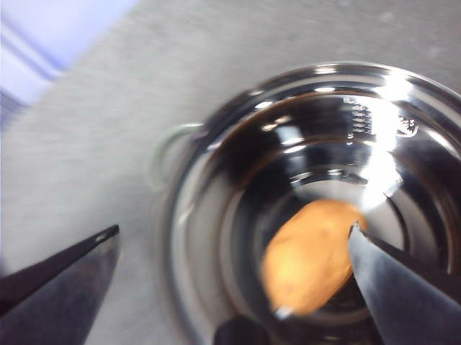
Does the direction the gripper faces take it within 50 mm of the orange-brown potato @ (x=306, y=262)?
No
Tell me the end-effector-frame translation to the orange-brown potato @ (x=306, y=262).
Right 49 mm, down 70 mm, forward 74 mm
